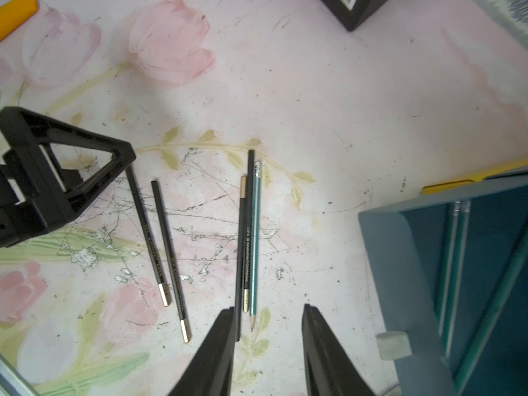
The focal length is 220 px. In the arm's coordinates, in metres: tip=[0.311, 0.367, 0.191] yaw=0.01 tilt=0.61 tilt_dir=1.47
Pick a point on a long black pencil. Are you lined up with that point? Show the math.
Long black pencil: at (169, 250)
Spot straight below the gripper: (255, 262)
Offset right in the image ≈ -0.100 m
Offset up in the image ≈ 0.011 m
Image right, in the arm's axes = (cos(yaw), sin(yaw)) = (cos(0.01), sin(0.01)) = (1.000, 0.010)
Image up, in the arm's axes = (-sin(yaw), cos(yaw)) = (-0.010, 1.000)
Move = offset right * image right + offset up * image up = -0.100 * (1.000, 0.010) + 0.011 * (-0.010, 1.000) = (-0.100, 0.010) m
Target = tip + move = (0.311, 0.367) + (-0.100, 0.010) = (0.211, 0.377) m
Distance to move = sqrt((-0.100)^2 + 0.010^2) = 0.100 m
Lined up (within 0.02 m)? 0.100 >= 0.02, so no
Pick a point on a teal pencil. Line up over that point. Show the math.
Teal pencil: at (257, 164)
Spot straight below the gripper: (255, 262)
Offset right in the image ≈ 0.000 m
Offset up in the image ≈ 0.109 m
Image right, in the arm's axes = (cos(yaw), sin(yaw)) = (cos(0.01), sin(0.01)) = (1.000, 0.010)
Image up, in the arm's axes = (-sin(yaw), cos(yaw)) = (-0.010, 1.000)
Move = offset right * image right + offset up * image up = 0.000 * (1.000, 0.010) + 0.109 * (-0.010, 1.000) = (-0.001, 0.109) m
Target = tip + move = (0.311, 0.367) + (-0.001, 0.109) = (0.310, 0.476) m
Distance to move = sqrt((-0.001)^2 + 0.109^2) = 0.109 m
Lined up already (within 0.02 m)? 0.109 >= 0.02, so no
